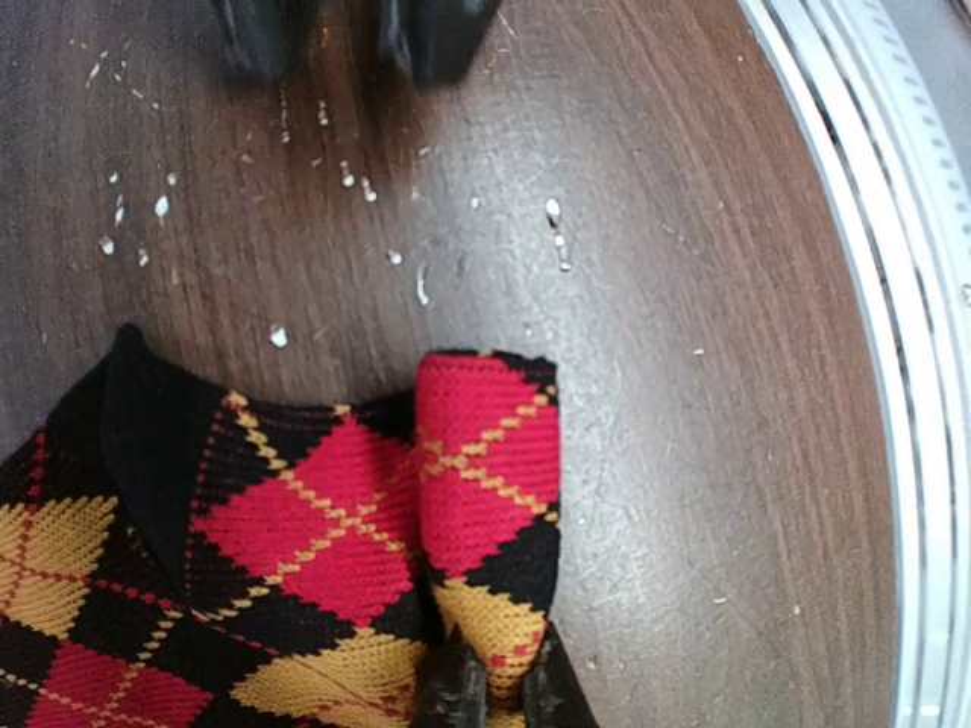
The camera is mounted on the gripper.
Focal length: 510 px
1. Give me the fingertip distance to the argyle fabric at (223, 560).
57 mm
